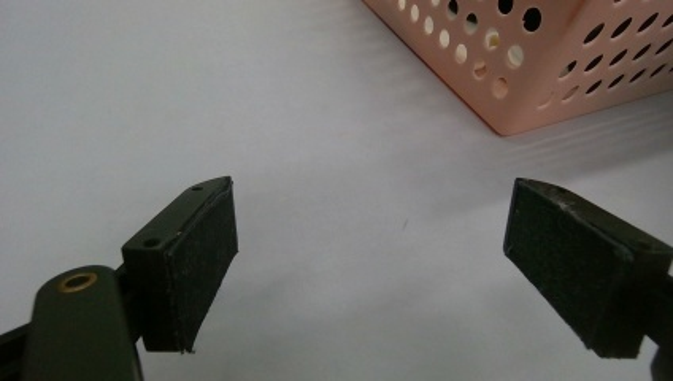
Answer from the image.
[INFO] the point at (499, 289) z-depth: 0.12 meters
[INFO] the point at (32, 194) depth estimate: 0.13 meters
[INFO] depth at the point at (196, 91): 0.17 meters
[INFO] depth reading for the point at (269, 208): 0.13 meters
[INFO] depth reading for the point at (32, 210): 0.13 meters
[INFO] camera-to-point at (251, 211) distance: 0.13 meters
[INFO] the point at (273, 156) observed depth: 0.15 meters
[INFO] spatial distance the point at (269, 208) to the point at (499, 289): 0.09 meters
